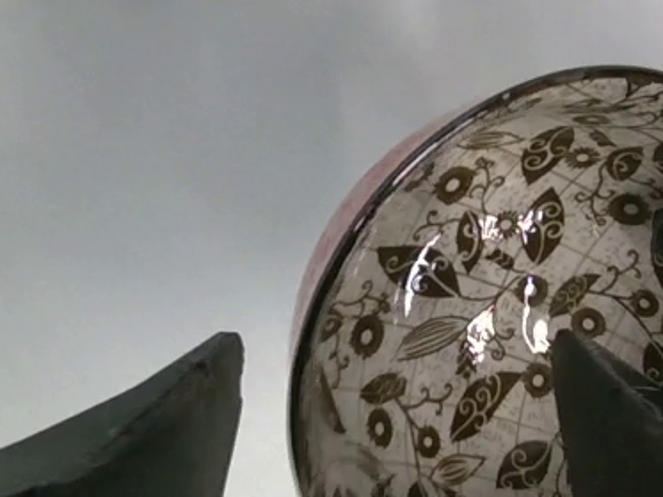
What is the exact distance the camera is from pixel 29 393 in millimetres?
241

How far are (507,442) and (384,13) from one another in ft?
0.519

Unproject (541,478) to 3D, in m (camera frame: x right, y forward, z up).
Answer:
(0.053, 0.170, -0.058)

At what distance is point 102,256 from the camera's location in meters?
0.240

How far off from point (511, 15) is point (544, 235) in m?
0.127

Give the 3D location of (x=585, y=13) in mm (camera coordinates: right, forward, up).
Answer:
(103, 275, 96)

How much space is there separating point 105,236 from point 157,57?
6.1 centimetres

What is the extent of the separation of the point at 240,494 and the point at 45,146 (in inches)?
5.63

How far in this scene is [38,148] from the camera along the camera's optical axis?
0.230 meters

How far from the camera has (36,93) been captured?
227 mm

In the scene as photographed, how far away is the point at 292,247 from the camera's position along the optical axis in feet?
0.845

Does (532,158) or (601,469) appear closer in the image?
(601,469)

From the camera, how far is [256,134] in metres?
0.247

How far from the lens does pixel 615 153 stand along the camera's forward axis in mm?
153

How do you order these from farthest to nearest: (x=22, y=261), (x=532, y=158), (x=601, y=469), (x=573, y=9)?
(x=573, y=9) → (x=22, y=261) → (x=532, y=158) → (x=601, y=469)

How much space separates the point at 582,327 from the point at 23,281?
175 mm

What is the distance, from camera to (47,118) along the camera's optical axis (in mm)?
229

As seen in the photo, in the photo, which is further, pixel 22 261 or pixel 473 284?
pixel 22 261

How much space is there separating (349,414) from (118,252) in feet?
0.388

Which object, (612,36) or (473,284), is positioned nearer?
(473,284)

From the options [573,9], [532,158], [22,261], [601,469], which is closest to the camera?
[601,469]

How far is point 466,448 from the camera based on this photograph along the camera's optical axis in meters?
0.174

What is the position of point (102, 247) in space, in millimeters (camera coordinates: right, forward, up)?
(-75, 239, 0)
